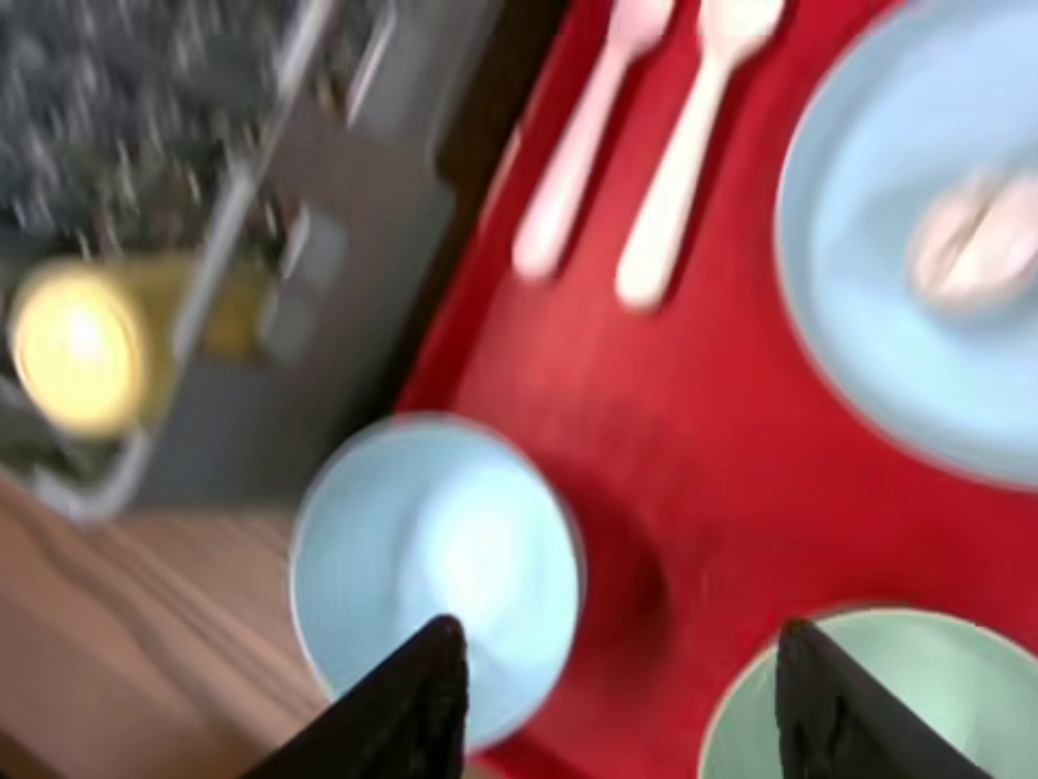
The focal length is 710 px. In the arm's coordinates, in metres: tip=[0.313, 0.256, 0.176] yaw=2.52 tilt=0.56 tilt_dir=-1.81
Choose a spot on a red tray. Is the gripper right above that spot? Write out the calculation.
Red tray: pixel (764, 518)
Where the gripper would land: (733, 521)
Gap right in the picture ≈ 0.012 m
Gap up in the picture ≈ 0.002 m
Picture right, in the arm's axes = (cos(yaw), sin(yaw)) = (cos(2.52), sin(2.52)) = (-0.813, 0.582)
Picture up, in the arm's axes = (-sin(yaw), cos(yaw)) = (-0.582, -0.813)
Move = gap right × picture right + gap up × picture up = 0.012 × (-0.813, 0.582) + 0.002 × (-0.582, -0.813) = (-0.011, 0.005) m
Target = tip + move = (0.313, 0.256) + (-0.011, 0.005) = (0.302, 0.261) m
Length of the move = √((-0.011)² + 0.005²) = 0.012 m
Lined up (within 0.02 m)? 0.012 < 0.02, so yes
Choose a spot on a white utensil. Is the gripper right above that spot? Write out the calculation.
White utensil: pixel (662, 231)
Where the gripper would land: (733, 521)
Gap right in the picture ≈ -0.027 m
Gap up in the picture ≈ 0.116 m
Picture right, in the arm's axes = (cos(yaw), sin(yaw)) = (cos(2.52), sin(2.52)) = (-0.813, 0.582)
Picture up, in the arm's axes = (-sin(yaw), cos(yaw)) = (-0.582, -0.813)
Move = gap right × picture right + gap up × picture up = -0.027 × (-0.813, 0.582) + 0.116 × (-0.582, -0.813) = (-0.046, -0.110) m
Target = tip + move = (0.313, 0.256) + (-0.046, -0.110) = (0.267, 0.146) m
Length of the move = √((-0.046)² + (-0.110)²) = 0.119 m
Lined up (within 0.02 m)? 0.119 ≥ 0.02, so no
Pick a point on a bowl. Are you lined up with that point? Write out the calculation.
Bowl: pixel (436, 534)
Where the gripper would land: (733, 521)
Gap right in the picture ≈ -0.126 m
Gap up in the picture ≈ -0.009 m
Picture right, in the arm's axes = (cos(yaw), sin(yaw)) = (cos(2.52), sin(2.52)) = (-0.813, 0.582)
Picture up, in the arm's axes = (-sin(yaw), cos(yaw)) = (-0.582, -0.813)
Move = gap right × picture right + gap up × picture up = -0.126 × (-0.813, 0.582) + (-0.009) × (-0.582, -0.813) = (0.108, -0.066) m
Target = tip + move = (0.313, 0.256) + (0.108, -0.066) = (0.421, 0.190) m
Length of the move = √(0.108² + (-0.066)²) = 0.127 m
Lined up (within 0.02 m)? 0.127 ≥ 0.02, so no
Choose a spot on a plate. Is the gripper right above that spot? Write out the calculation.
Plate: pixel (978, 79)
Where the gripper would land: (733, 521)
Gap right in the picture ≈ 0.093 m
Gap up in the picture ≈ 0.167 m
Picture right, in the arm's axes = (cos(yaw), sin(yaw)) = (cos(2.52), sin(2.52)) = (-0.813, 0.582)
Picture up, in the arm's axes = (-sin(yaw), cos(yaw)) = (-0.582, -0.813)
Move = gap right × picture right + gap up × picture up = 0.093 × (-0.813, 0.582) + 0.167 × (-0.582, -0.813) = (-0.173, -0.082) m
Target = tip + move = (0.313, 0.256) + (-0.173, -0.082) = (0.140, 0.174) m
Length of the move = √((-0.173)² + (-0.082)²) = 0.191 m
Lined up (within 0.02 m)? 0.191 ≥ 0.02, so no
